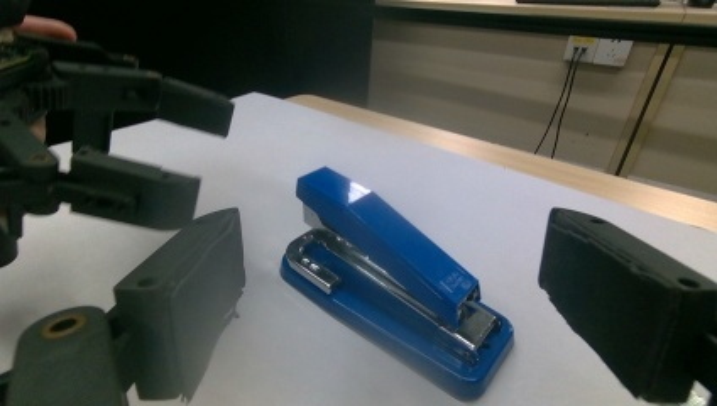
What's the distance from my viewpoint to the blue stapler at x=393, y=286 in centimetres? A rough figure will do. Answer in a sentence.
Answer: Seen from the camera, the blue stapler at x=393, y=286 lies at a depth of 19 cm.
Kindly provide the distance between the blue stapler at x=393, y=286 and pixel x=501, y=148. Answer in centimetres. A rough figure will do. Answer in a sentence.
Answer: The 3D distance between the blue stapler at x=393, y=286 and pixel x=501, y=148 comes to 32 cm.
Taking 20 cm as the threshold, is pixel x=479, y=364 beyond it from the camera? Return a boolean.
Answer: False
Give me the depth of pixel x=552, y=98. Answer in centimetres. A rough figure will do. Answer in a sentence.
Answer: From the lens, pixel x=552, y=98 is about 126 cm away.
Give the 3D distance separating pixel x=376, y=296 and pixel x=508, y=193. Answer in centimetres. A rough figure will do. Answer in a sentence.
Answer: The vector from pixel x=376, y=296 to pixel x=508, y=193 has a length of 17 cm.
